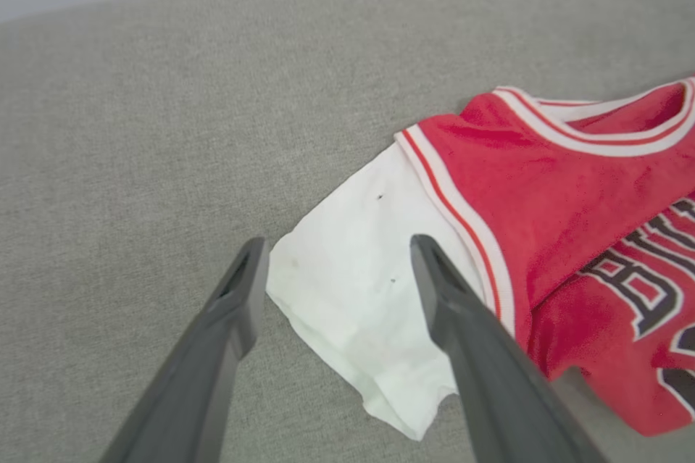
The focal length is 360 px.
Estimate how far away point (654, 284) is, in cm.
16.9
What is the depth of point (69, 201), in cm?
21.1
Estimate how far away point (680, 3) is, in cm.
31.3
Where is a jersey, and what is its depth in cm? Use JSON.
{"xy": [622, 205], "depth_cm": 20.1}
